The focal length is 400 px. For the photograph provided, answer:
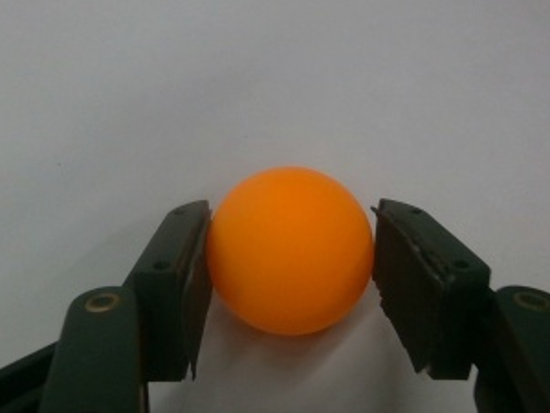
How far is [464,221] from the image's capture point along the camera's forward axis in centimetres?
13.1

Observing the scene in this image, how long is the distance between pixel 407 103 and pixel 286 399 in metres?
0.112

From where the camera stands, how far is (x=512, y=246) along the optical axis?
0.128 m

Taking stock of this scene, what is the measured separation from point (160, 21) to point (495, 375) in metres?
0.164

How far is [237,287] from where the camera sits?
0.267 ft

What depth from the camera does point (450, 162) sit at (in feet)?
0.464

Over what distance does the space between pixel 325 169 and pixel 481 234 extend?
5.3cm

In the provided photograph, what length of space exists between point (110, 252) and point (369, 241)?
7.5 centimetres

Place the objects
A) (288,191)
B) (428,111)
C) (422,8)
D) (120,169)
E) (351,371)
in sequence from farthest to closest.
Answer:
(422,8)
(428,111)
(120,169)
(351,371)
(288,191)

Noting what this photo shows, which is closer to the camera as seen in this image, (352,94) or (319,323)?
(319,323)

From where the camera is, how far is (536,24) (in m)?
0.181

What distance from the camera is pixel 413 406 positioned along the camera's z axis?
0.104 metres

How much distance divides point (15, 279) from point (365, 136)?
0.120 meters

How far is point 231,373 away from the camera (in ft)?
0.338

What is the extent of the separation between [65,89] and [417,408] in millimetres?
153

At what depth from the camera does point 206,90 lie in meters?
0.147

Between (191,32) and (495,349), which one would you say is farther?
(191,32)

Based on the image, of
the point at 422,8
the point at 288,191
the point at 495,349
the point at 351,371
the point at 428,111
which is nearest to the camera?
the point at 495,349

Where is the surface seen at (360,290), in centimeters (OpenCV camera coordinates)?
(1.8, 1.8, 8.5)

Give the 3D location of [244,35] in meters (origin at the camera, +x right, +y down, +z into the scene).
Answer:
(-0.013, -0.070, 0.162)

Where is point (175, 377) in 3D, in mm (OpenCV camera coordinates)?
(-18, 31, 71)

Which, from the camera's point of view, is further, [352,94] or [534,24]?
[534,24]

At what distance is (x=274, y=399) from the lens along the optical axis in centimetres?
10.1
